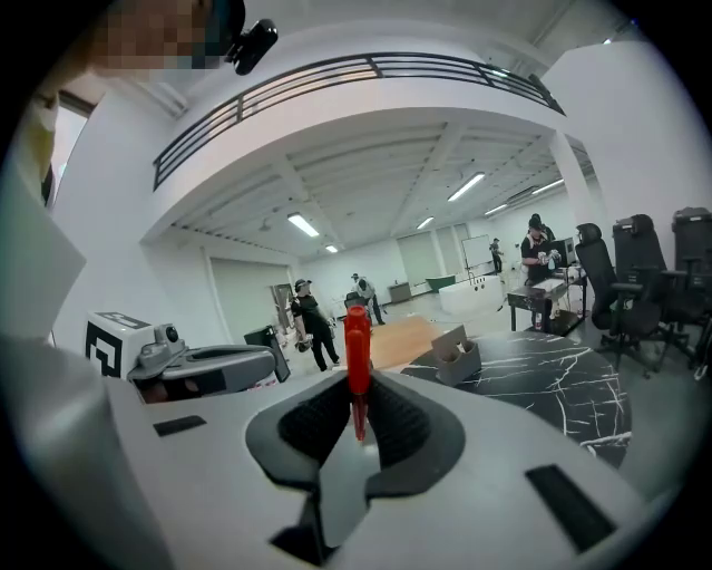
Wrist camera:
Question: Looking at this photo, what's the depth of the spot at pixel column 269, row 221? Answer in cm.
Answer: 299.6cm.

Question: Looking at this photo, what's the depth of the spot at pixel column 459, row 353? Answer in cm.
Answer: 50.8cm.

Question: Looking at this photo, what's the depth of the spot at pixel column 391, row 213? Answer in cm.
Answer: 455.1cm.

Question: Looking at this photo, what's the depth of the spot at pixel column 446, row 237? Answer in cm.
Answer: 533.4cm.

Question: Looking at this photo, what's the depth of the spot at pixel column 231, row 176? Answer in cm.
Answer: 125.6cm.

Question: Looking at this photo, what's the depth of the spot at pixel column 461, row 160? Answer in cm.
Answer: 224.5cm.

